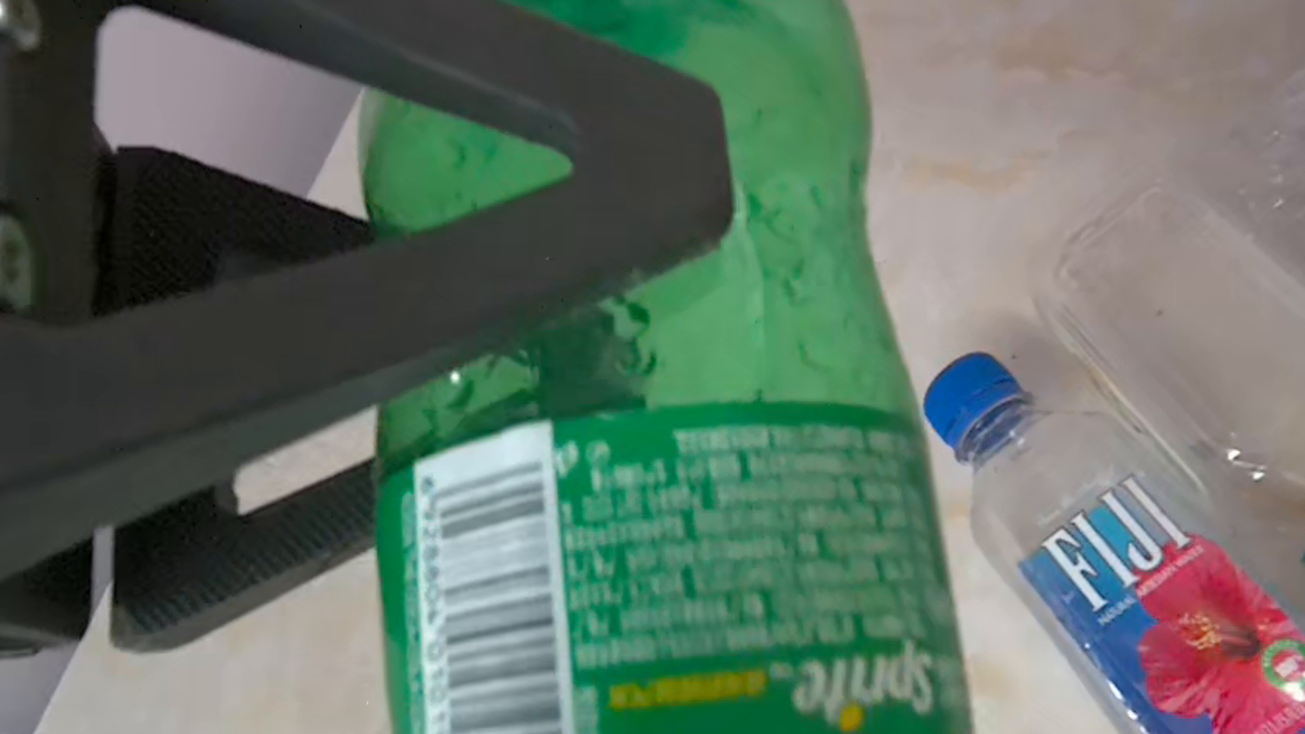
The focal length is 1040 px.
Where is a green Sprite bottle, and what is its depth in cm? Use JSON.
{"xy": [661, 552], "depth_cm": 9.3}
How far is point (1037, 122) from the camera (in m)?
0.413
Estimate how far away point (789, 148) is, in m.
0.116
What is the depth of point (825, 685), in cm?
9.3
